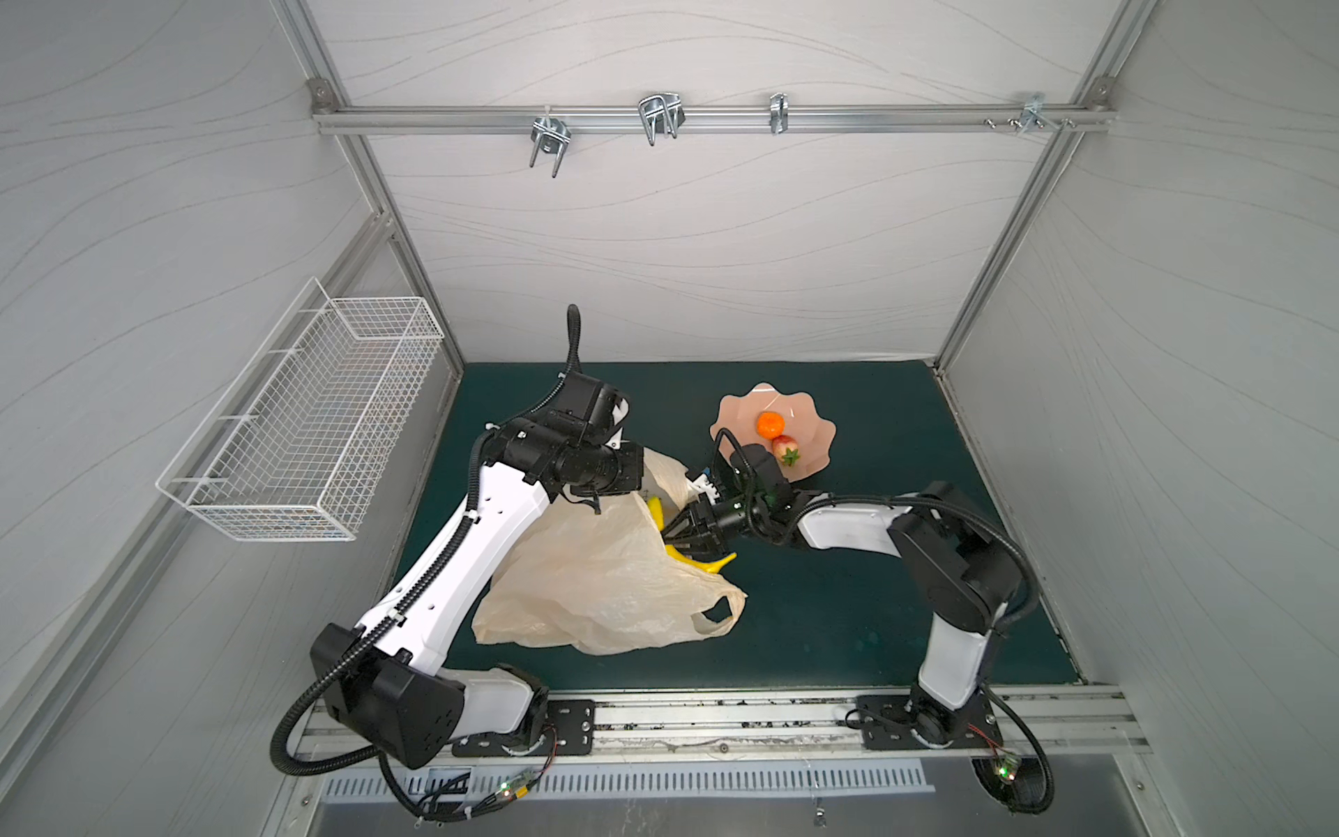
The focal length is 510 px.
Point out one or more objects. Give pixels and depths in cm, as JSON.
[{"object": "white wire basket", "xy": [321, 410], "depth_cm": 73.6}]
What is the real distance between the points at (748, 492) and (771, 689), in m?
0.323
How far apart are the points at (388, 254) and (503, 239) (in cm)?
22.0
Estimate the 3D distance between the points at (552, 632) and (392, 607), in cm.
43.3
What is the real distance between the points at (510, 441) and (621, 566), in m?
0.291
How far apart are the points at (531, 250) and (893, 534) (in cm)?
86.4
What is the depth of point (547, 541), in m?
0.790
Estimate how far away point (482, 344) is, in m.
1.241
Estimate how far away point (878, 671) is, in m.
0.808
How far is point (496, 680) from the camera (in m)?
0.598
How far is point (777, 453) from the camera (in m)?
1.036
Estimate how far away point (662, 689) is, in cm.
79.9
